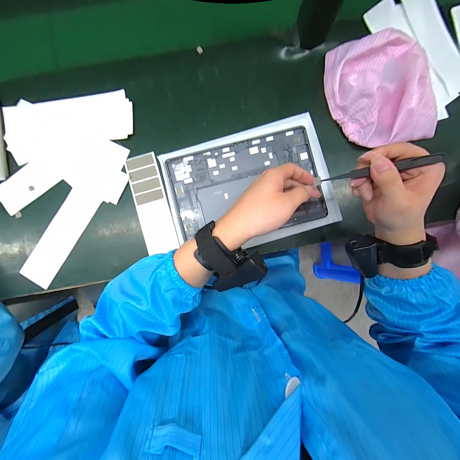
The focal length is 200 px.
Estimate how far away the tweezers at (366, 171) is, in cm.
22.8
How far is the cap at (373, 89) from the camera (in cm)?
34.3
